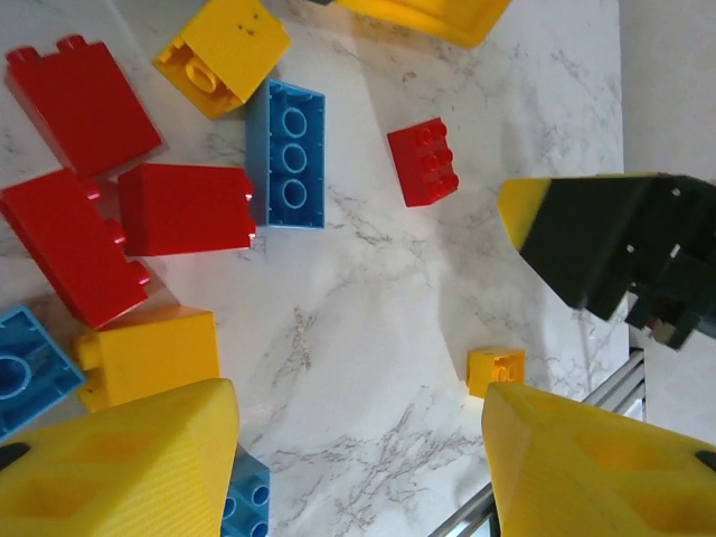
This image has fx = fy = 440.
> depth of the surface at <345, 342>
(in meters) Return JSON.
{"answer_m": 0.248}
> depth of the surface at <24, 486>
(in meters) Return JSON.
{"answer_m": 0.057}
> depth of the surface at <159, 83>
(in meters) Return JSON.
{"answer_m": 0.178}
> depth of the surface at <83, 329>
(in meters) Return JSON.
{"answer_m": 0.149}
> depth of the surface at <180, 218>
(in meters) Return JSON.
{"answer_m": 0.154}
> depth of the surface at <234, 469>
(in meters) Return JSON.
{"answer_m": 0.192}
